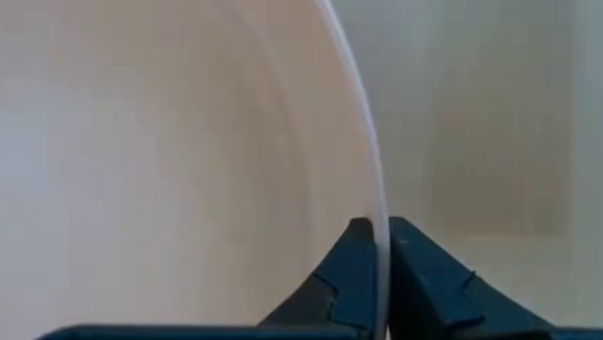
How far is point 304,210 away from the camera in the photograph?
5.11 inches

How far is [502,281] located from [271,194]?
0.085m

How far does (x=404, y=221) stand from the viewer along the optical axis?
0.103m

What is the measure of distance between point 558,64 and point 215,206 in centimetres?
11.9

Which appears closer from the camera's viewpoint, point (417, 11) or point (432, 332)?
point (432, 332)

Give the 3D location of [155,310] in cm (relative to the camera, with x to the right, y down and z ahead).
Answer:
(-4.6, 4.4, 14.6)

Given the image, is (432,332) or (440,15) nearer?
(432,332)

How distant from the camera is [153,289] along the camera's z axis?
0.146 metres

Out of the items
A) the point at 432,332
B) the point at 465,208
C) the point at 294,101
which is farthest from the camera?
the point at 465,208

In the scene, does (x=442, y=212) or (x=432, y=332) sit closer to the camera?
(x=432, y=332)

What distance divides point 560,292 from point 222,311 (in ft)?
0.364

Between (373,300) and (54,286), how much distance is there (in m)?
0.130

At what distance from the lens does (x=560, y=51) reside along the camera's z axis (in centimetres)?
13.8

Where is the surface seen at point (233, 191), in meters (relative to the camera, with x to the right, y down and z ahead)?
(-0.020, 0.006, 0.138)

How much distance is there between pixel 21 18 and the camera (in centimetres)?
14.8

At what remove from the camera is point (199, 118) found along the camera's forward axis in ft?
0.456

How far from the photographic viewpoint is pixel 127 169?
0.146 meters

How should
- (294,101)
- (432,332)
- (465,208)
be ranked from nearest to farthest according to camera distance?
(432,332)
(294,101)
(465,208)

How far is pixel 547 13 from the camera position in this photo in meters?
0.139

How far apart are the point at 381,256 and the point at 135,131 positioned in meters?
0.093

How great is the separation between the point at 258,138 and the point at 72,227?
70mm

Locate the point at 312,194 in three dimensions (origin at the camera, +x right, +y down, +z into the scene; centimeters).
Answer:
(0.3, 0.7, 12.8)

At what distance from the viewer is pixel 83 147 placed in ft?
0.486
